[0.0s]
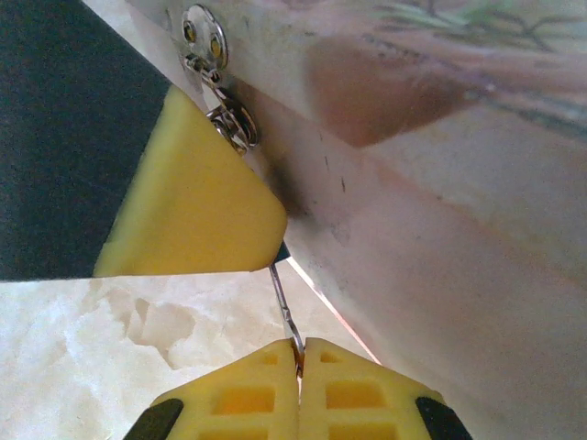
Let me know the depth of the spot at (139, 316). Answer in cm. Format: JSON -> {"result_cm": 19.2}
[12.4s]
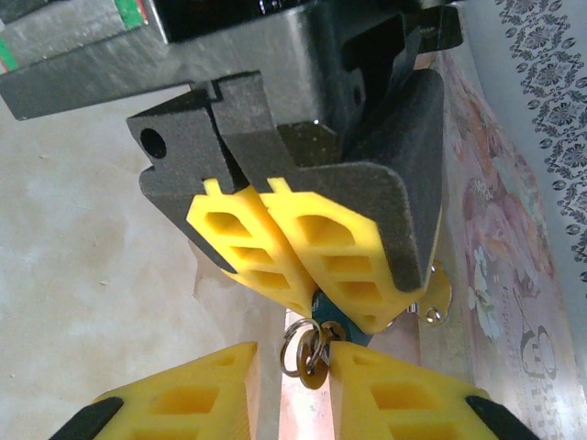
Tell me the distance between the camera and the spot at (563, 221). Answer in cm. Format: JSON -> {"result_cm": 46.0}
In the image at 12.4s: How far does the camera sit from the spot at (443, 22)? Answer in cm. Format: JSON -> {"result_cm": 11.7}
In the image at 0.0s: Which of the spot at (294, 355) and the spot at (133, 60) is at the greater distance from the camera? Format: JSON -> {"result": "spot at (294, 355)"}
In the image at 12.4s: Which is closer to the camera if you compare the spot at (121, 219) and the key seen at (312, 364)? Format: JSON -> {"result": "key seen at (312, 364)"}
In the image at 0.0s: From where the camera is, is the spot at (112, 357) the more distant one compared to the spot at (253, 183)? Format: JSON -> {"result": true}
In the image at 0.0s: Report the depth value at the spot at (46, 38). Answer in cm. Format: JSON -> {"result_cm": 5.3}
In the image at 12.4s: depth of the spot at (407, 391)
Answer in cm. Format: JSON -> {"result_cm": 7.1}
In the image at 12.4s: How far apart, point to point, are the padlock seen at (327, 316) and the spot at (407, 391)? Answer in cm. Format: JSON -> {"result_cm": 3.0}
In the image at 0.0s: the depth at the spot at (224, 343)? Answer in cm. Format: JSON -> {"result_cm": 17.6}
